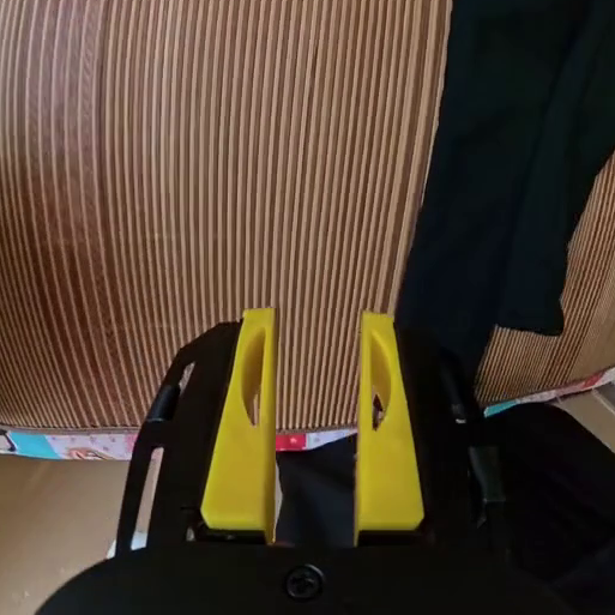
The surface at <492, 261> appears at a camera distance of 15.6 inches.
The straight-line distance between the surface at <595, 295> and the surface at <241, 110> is 25.6 inches.
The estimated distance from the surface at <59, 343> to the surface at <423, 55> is 21.0 inches.
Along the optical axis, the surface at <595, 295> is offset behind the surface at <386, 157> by 6.2 inches.
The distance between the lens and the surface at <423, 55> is 11.1 inches.
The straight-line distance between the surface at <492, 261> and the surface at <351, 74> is 11.1 inches.
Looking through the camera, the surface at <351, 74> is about 11.2 inches away.
